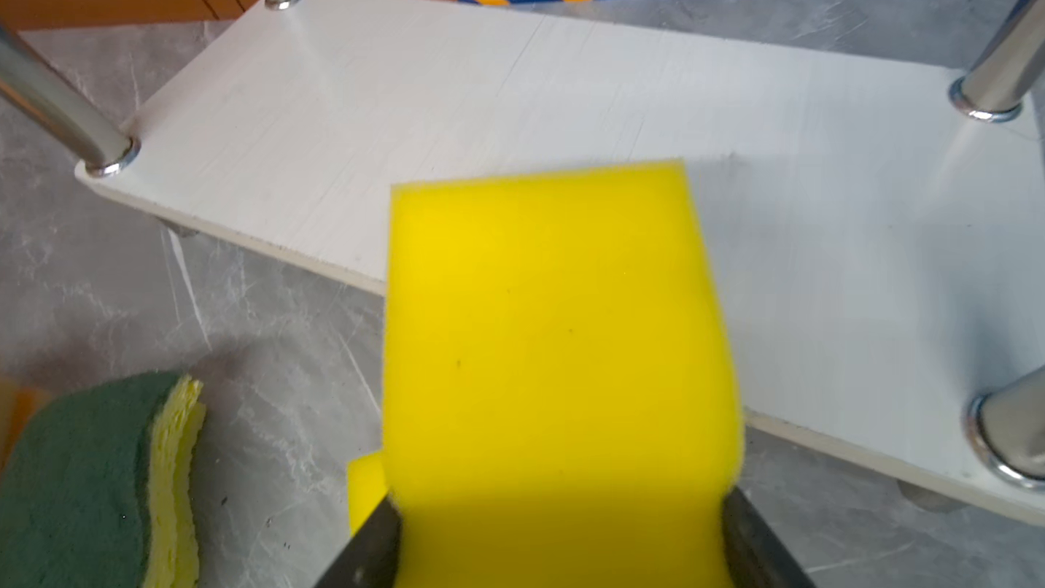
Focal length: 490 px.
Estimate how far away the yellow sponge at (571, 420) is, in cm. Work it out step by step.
Actual size ≈ 6.6 cm
Edge pixels: (385, 420), (741, 420)
Apparent size = 741 - 385 = 356 px
Depth = focal length · actual size / apparent size = 490 · 6.6 / 356 = 9.1 cm
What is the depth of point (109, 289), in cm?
32.7
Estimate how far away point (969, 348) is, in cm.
17.9
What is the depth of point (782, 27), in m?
0.393
